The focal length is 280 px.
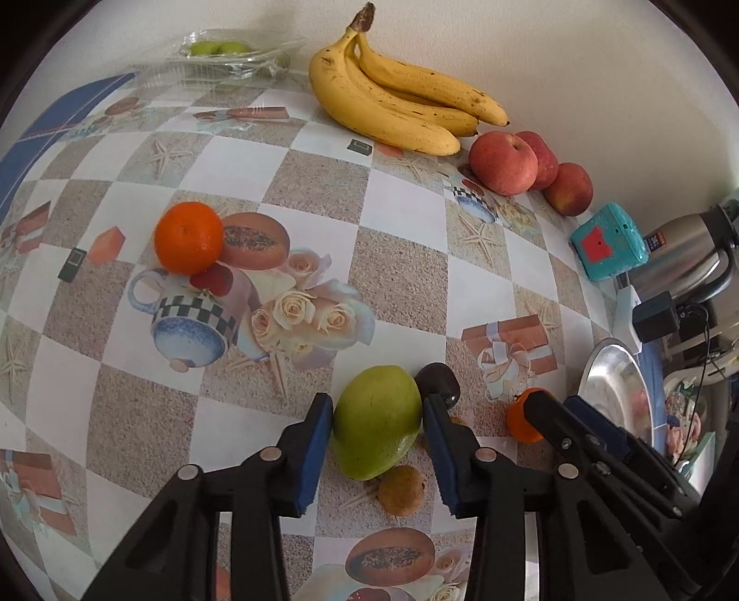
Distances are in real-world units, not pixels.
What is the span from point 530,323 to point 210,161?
27.5 cm

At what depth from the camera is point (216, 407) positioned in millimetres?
117

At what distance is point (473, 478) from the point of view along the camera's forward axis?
0.228 ft

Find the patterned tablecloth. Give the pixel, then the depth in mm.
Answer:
(231, 439), 114 mm

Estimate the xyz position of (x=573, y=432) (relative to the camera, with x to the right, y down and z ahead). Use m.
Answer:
(0.092, 0.049, 0.101)

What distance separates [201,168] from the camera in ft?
0.494

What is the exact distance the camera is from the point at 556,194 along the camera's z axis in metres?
0.288

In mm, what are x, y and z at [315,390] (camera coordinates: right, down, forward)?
(-29, 32, 137)

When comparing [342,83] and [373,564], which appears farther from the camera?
[342,83]

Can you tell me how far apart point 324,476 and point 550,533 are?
10.4 centimetres

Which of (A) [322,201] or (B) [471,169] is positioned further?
(B) [471,169]

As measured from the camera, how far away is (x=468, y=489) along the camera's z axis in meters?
0.066

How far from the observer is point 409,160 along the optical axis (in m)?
0.224

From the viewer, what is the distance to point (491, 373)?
0.175 m

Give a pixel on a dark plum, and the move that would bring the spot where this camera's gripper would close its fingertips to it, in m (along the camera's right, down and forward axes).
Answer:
[438, 384], offset (0.033, -0.005, 0.010)

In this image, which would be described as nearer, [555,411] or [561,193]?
[555,411]

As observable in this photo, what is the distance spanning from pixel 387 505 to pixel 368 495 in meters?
0.015

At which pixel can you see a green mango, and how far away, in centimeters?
(377, 432), 10.5 centimeters

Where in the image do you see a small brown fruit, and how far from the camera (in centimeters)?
[402, 490], 11.5 centimeters

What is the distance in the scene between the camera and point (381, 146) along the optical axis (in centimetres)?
21.8

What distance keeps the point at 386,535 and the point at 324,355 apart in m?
0.104
